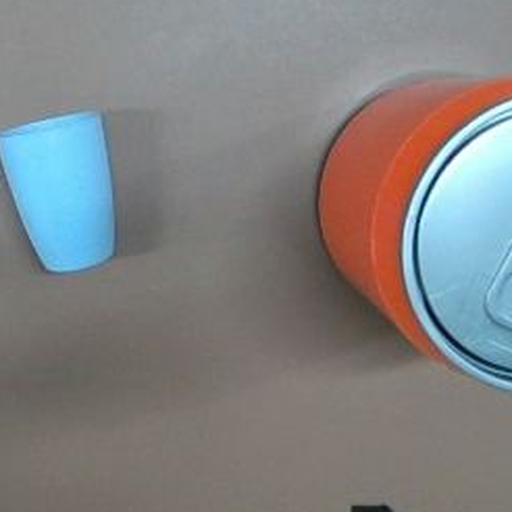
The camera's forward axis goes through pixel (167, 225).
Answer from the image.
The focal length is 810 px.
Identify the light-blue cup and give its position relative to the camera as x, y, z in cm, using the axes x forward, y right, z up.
56.2, -8.0, 4.6
